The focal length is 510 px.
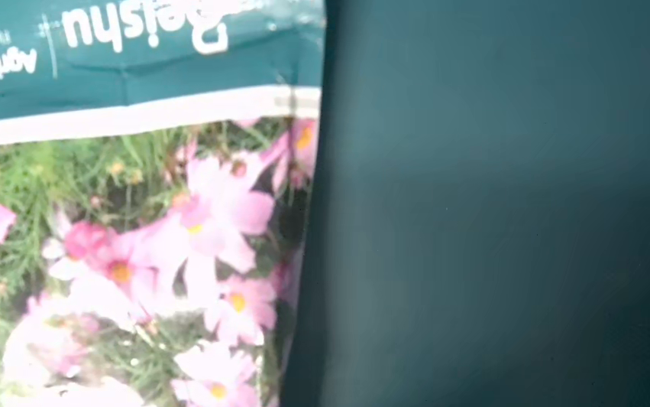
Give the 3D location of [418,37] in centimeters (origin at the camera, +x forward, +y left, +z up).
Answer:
(8.6, -1.3, 2.2)

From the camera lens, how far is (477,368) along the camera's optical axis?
93mm

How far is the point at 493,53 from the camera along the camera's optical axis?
3.34 inches

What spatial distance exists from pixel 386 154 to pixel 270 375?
0.040 m

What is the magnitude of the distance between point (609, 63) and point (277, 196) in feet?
0.158

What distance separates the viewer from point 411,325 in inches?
3.66

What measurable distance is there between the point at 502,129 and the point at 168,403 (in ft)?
0.227

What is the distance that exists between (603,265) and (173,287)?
0.219 feet

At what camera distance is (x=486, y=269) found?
9.0cm

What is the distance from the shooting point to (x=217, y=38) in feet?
0.275

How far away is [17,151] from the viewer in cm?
8.6

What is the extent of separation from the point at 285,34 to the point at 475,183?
3.6cm

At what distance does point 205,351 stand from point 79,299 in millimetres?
25

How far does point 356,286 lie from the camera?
93mm

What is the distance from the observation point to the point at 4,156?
0.281 feet

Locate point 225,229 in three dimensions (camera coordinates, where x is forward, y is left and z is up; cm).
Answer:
(8.5, 1.7, -0.4)

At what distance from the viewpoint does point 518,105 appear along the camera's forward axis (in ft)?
0.280

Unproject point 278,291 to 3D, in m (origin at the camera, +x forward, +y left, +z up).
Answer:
(0.087, 0.008, -0.014)
